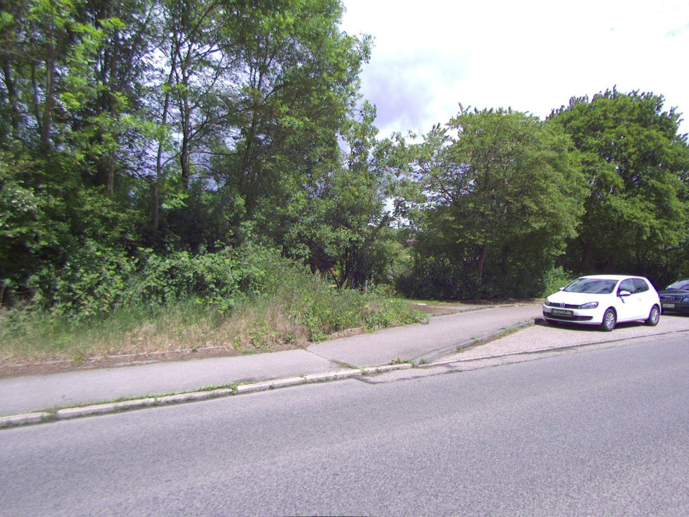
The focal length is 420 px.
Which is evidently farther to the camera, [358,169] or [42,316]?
[358,169]

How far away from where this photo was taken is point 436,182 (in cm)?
2385

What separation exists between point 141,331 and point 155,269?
1584mm

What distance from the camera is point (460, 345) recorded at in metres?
8.76

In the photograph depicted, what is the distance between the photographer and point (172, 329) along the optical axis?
7891 millimetres

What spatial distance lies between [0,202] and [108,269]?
2.05 m

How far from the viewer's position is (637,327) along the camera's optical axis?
473 inches

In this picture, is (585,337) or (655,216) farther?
(655,216)

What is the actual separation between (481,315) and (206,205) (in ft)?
28.0

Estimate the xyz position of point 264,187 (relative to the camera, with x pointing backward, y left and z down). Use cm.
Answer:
(-1323, 253, -213)

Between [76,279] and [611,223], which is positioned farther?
[611,223]

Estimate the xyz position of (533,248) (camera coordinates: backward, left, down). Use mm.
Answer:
(-31367, -13706, -667)

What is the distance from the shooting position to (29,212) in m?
7.92

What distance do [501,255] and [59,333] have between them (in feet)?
84.3

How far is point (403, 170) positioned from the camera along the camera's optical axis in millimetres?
25426

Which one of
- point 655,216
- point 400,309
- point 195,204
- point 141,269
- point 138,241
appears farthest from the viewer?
point 655,216

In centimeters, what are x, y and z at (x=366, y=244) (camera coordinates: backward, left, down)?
(-2560, -129, -78)

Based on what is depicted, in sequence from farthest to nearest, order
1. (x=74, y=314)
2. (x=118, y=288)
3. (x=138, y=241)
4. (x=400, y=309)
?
(x=400, y=309)
(x=138, y=241)
(x=118, y=288)
(x=74, y=314)

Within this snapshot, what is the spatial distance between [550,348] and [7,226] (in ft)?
33.8

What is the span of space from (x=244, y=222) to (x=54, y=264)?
5.23 m

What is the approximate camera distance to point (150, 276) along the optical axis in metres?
8.32

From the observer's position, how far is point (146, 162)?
11327mm

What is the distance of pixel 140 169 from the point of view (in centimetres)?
1143
